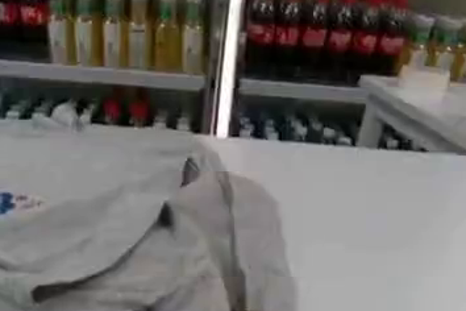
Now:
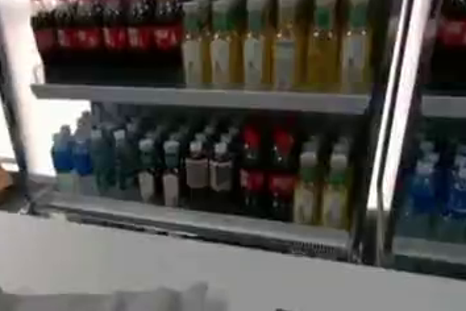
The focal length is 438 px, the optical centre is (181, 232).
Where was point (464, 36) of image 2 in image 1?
[264, 36]
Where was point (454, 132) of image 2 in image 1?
[262, 110]
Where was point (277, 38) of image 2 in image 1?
[130, 26]
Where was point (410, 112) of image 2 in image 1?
[233, 90]
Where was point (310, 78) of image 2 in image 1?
[158, 61]
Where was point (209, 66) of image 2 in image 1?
[74, 45]
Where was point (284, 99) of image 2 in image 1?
[138, 76]
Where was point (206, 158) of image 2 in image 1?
hidden
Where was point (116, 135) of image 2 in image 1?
out of view
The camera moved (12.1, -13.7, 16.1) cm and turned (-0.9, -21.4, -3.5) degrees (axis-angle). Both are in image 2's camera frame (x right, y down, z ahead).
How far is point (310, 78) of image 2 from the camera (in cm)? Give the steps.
Match in image 1: (158, 61)
Lens distortion: small
With the camera's turn undone = (158, 61) rotated by (0.9, 21.4, 3.5) degrees = (339, 47)
Parallax in y = 47 - 78 = -31 px
Pixels from centre = 47 - 232 = -185 px
Depth = (focal length × move down - pixels from centre × move ahead) / parallax = (438 × (-13.7) - (-185) × 16.1) / (-31) = (-6000.6 - (-2978.5)) / (-31) = -3022.1 / (-31) = 97.5 cm
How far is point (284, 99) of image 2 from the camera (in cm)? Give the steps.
Match in image 1: (138, 76)
Lens distortion: small
With the camera's turn undone = (138, 76) rotated by (0.9, 21.4, 3.5) degrees = (316, 65)
Parallax in y = 65 - 99 = -34 px
Pixels from centre = 65 - 232 = -167 px
Depth = (focal length × move down - pixels from centre × move ahead) / parallax = (438 × (-13.7) - (-167) × 16.1) / (-34) = (-6000.6 - (-2688.7)) / (-34) = -3311.9 / (-34) = 97.4 cm
